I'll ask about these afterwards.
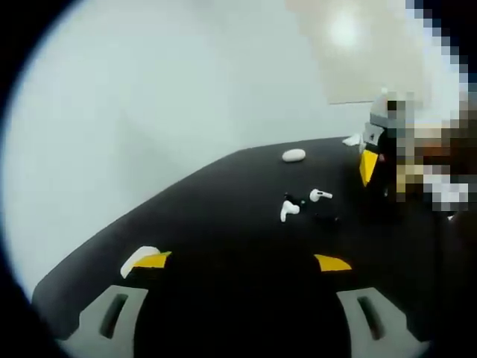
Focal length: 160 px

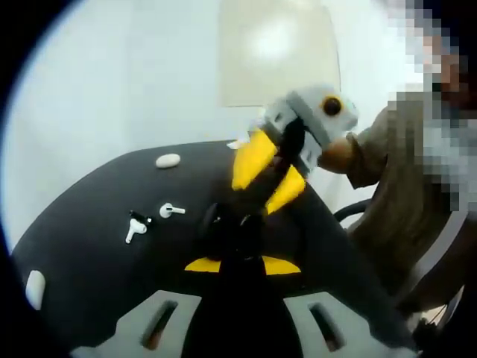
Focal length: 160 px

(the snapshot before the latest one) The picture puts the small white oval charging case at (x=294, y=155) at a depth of 389 millimetres.
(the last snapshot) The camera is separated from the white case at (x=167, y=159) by 350 millimetres.
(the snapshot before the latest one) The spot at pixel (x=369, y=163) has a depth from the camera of 134 millimetres.
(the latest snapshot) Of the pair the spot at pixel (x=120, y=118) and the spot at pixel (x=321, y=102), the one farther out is the spot at pixel (x=120, y=118).
